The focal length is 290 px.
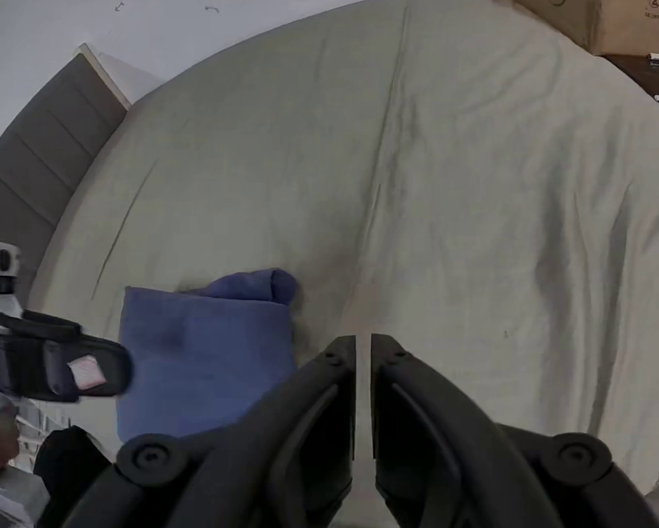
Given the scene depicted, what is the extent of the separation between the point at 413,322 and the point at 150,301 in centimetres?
26.3

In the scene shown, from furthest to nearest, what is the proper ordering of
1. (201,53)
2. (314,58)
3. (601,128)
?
(201,53), (314,58), (601,128)

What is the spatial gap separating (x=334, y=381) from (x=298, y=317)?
192 mm

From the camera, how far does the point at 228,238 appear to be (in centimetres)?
34.8

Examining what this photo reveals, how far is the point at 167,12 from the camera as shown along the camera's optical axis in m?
0.675

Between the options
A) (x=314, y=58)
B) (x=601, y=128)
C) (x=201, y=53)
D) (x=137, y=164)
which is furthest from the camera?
(x=201, y=53)

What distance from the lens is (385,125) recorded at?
0.342 metres

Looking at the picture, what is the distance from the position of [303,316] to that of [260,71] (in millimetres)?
598

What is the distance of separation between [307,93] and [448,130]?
268 millimetres

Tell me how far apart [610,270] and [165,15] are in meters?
1.319

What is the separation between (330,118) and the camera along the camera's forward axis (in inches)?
15.38

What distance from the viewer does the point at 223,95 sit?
0.577 metres

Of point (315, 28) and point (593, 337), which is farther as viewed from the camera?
point (315, 28)

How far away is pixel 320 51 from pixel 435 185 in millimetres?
475

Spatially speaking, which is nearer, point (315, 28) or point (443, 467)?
point (443, 467)

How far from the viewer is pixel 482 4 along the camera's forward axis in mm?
453

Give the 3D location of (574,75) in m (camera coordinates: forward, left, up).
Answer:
(0.274, -0.373, 0.275)

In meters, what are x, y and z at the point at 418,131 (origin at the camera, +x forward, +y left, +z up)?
(0.321, -0.107, 0.160)

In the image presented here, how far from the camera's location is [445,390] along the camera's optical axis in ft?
0.236

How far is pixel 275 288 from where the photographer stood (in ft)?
0.901

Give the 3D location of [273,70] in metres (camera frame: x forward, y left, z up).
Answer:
(0.550, 0.135, 0.421)

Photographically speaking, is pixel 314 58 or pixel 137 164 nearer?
pixel 314 58

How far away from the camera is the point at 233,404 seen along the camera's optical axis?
0.785 feet
